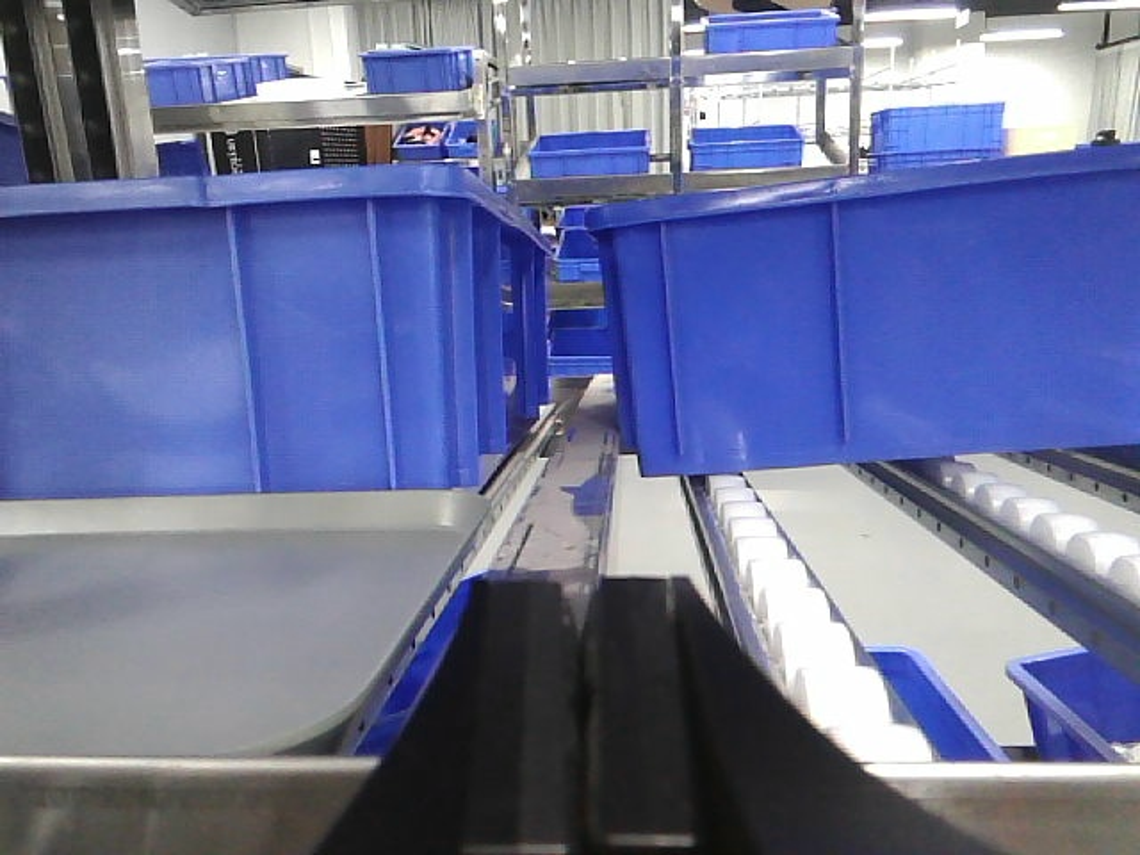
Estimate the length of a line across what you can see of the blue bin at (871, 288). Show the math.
Physical size ≈ 16.9 cm
Edges: (863, 176), (884, 459)
Size in the image = √((884 - 863)² + (459 - 176)²) = 284 px
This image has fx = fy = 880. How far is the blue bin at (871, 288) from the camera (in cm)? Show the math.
Depth = focal length × physical size / size in the image = 880 × 16.9 / 284 = 52.4 cm
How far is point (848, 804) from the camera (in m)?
0.07
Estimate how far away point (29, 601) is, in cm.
34.8
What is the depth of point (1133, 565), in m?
0.38
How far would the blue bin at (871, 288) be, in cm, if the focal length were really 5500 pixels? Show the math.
Depth = focal length × physical size / size in the image = 5500 × 16.9 / 284 = 327.3 cm
